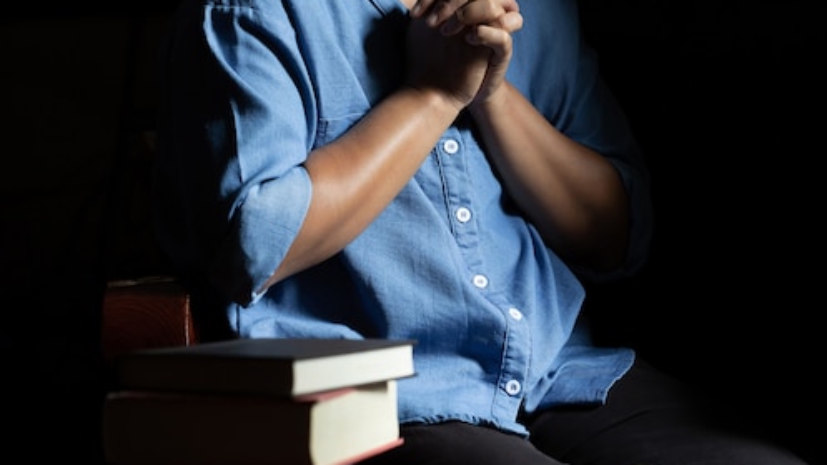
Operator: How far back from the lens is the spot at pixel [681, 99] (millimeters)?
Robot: The camera is 2293 millimeters from the spot at pixel [681, 99].
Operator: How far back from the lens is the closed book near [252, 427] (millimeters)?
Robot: The camera is 1484 millimeters from the closed book near [252, 427].
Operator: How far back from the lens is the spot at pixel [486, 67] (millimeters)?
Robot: The camera is 1921 millimeters from the spot at pixel [486, 67].
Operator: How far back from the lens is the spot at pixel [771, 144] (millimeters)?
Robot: The camera is 2250 millimeters from the spot at pixel [771, 144].
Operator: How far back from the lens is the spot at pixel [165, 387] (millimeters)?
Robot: The camera is 1524 millimeters from the spot at pixel [165, 387].
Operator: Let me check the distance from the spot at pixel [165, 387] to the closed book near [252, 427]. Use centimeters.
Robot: That's roughly 8.1 centimeters.
